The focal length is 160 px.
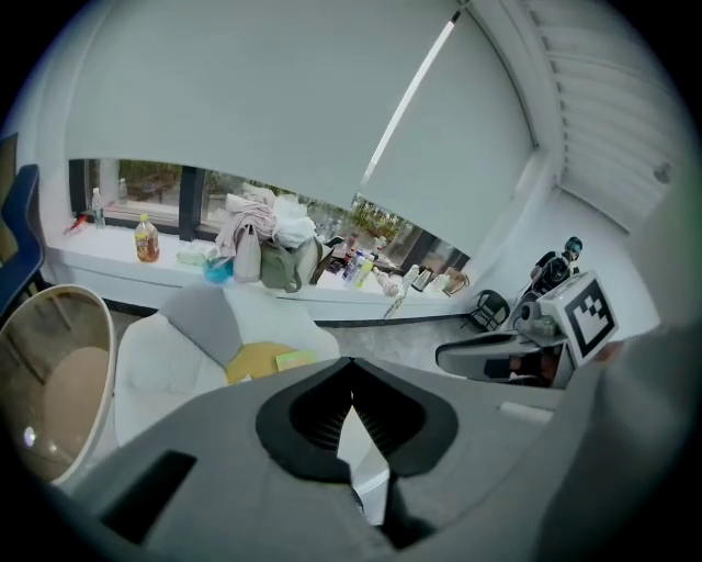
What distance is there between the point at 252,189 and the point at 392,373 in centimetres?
121.2

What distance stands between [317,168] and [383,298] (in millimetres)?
912

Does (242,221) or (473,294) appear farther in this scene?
(473,294)

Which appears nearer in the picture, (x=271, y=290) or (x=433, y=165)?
(x=271, y=290)

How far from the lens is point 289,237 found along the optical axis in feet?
2.17

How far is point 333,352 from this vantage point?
2.570 ft

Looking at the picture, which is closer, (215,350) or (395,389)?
(395,389)

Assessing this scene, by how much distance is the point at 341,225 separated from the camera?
4.539 feet

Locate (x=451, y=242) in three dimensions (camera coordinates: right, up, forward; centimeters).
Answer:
(92.2, 35.9, 141.4)

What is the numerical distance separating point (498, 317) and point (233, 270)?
333.8 centimetres

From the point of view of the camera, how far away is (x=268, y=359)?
608 mm

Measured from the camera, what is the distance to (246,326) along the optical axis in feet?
2.07

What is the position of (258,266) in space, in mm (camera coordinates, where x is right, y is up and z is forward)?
(-421, 61, 670)

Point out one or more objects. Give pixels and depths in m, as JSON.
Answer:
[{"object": "book", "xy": [296, 358], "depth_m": 0.613}]

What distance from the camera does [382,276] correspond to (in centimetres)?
124.9

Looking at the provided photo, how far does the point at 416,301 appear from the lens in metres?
1.43

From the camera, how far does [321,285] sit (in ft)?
2.99

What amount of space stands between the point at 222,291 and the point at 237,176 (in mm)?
507
